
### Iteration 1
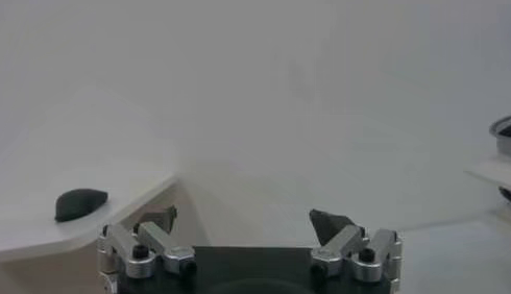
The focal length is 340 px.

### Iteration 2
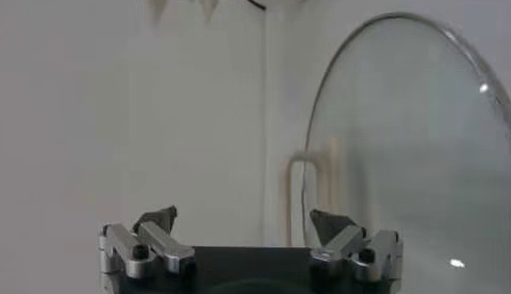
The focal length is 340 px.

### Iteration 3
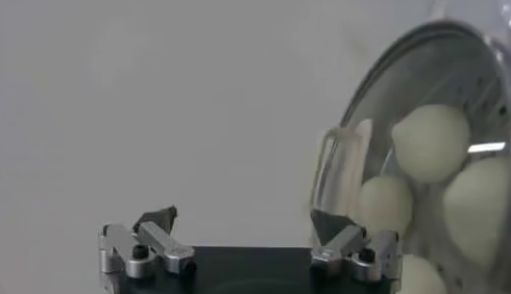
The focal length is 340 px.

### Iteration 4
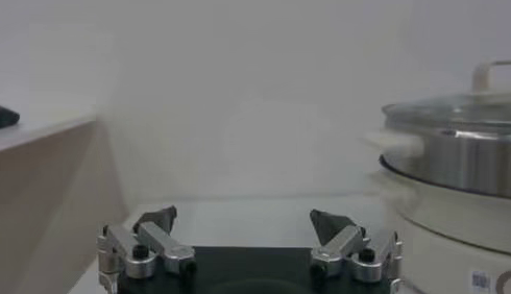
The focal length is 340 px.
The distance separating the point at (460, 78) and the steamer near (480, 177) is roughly 45.0 centimetres.
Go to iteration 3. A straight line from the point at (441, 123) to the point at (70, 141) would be 53.6 centimetres long.
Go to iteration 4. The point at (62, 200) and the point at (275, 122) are 51.9 centimetres apart.
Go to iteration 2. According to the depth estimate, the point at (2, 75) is 58.7 centimetres from the camera.
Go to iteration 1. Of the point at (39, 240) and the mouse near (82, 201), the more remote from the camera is the mouse near (82, 201).
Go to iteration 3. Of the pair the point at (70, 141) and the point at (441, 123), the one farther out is the point at (70, 141).
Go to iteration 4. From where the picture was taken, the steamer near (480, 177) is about 35.8 centimetres away.
